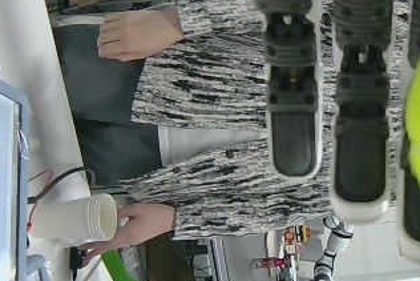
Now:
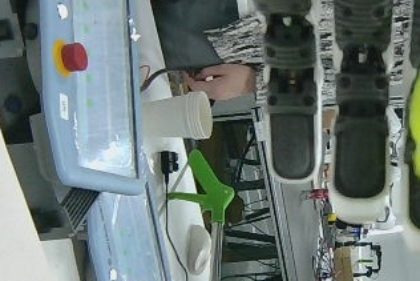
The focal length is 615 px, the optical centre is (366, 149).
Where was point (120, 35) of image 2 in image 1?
[7, 156]
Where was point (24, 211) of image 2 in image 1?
out of view
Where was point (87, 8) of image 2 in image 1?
out of view
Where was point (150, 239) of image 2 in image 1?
out of view
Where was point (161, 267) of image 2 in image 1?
out of view
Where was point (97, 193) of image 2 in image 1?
out of view
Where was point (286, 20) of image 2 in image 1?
on the gripper
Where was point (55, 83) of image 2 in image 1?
out of view
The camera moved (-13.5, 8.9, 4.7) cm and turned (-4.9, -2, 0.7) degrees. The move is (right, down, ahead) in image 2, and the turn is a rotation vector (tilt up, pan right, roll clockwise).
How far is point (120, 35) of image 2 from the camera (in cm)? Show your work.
In image 1: (7, 156)
Lens distortion: small
With the camera's turn undone = (7, 156) rotated by (4.9, 2, -0.7) degrees = (34, 108)
Parallax in x = 34 - 120 = -86 px
Pixels from centre = 34 - 366 = -332 px
Depth = (focal length * move right - pixels from centre * move ahead) / parallax = (615 * (-13.5) - (-332) * 4.7) / (-86) = (-8302.5 - (-1560.4)) / (-86) = -6742.1 / (-86) = 78.4 cm
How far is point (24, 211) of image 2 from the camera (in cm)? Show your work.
In image 1: out of view, so can't triangulate
Estimated depth ≈ 55.1 cm
